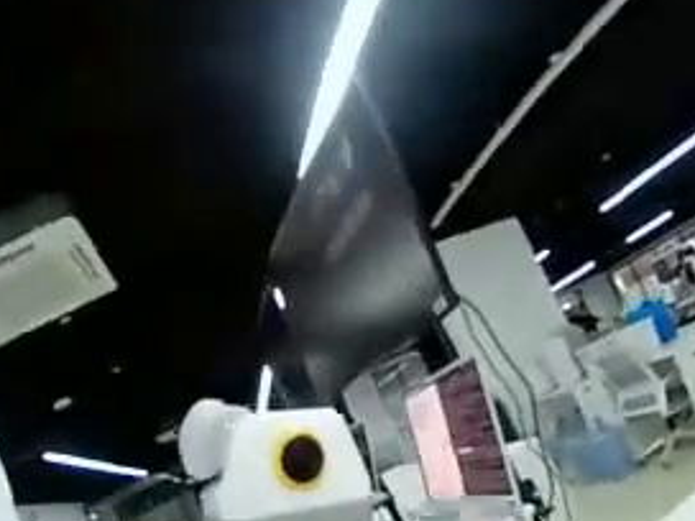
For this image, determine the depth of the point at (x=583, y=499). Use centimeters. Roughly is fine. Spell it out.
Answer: Three hundred six centimetres.
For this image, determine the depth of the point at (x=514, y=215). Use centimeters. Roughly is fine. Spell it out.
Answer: Five hundred twenty-two centimetres.
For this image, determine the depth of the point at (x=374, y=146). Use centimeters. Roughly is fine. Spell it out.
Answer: Seventy centimetres.
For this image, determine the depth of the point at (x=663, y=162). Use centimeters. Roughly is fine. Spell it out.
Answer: Four hundred sixty centimetres.
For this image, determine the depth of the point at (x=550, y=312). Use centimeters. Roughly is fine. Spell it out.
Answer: Four hundred eighty-six centimetres.
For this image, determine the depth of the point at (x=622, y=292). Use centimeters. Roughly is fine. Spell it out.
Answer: Four hundred ninety centimetres.
